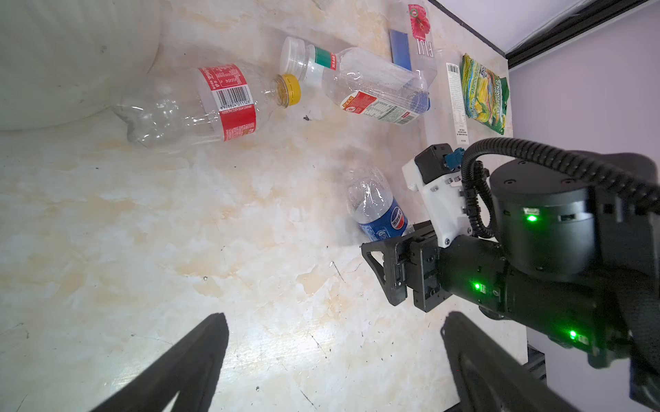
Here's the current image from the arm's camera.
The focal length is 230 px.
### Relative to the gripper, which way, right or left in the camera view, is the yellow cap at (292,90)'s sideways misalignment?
left

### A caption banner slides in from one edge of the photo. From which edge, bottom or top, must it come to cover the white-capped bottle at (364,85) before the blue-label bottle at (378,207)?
top

